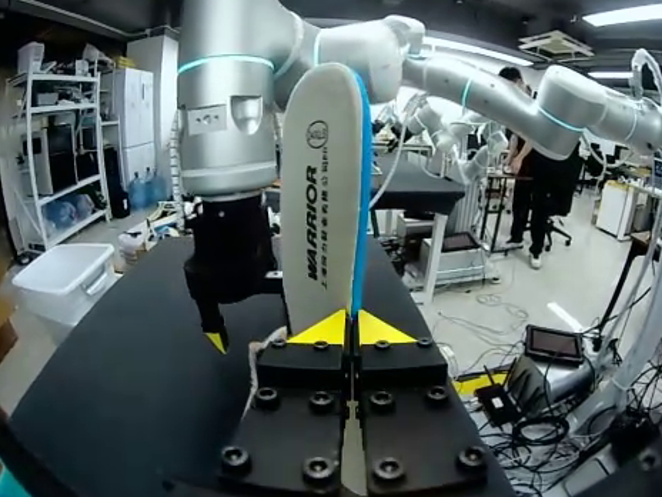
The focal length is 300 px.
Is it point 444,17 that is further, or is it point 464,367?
point 444,17

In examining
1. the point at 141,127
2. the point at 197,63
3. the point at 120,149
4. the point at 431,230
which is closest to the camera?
the point at 197,63

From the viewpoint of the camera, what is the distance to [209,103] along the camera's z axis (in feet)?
0.717

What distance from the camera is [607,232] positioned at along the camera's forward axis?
2750 millimetres

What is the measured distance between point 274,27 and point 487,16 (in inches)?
223.12

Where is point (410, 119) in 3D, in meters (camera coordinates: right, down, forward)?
(0.411, -0.669, 1.431)

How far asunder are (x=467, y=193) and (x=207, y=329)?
1995 mm

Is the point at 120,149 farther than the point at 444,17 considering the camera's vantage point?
No

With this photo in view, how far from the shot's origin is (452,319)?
170.2 cm

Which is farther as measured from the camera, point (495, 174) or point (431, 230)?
point (431, 230)

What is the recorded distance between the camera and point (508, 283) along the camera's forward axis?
200.7 cm

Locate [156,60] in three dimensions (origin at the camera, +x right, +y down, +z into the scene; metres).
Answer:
(-2.875, -2.810, 3.499)

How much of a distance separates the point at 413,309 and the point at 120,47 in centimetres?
563.3

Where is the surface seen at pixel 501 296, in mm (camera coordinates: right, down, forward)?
(1185, 375, 1872)

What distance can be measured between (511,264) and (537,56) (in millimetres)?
4665

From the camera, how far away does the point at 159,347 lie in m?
0.442

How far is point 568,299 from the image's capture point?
5.665ft

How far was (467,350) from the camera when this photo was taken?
143.9 centimetres

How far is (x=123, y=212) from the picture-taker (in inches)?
120.91

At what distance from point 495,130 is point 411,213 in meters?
1.036

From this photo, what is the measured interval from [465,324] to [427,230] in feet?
2.895

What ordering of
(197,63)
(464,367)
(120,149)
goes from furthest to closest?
(120,149)
(464,367)
(197,63)

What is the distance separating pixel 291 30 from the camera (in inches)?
10.08
